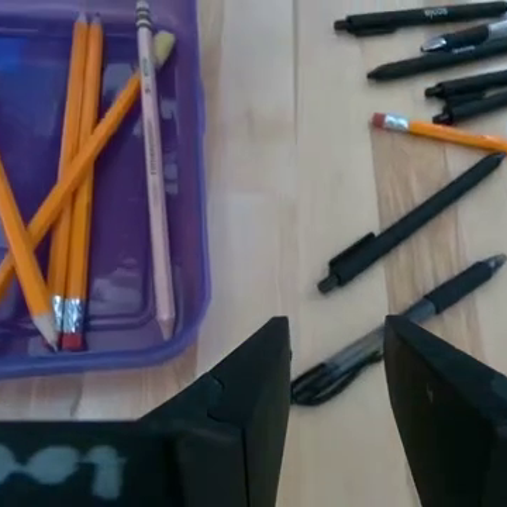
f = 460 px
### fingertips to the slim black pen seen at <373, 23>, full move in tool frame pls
The gripper should go 3.7 cm right, 9.8 cm up and 23.3 cm forward.

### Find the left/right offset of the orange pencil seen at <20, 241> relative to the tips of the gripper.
Approximately 12.2 cm left.

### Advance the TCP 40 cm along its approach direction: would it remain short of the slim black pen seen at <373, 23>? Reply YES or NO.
NO

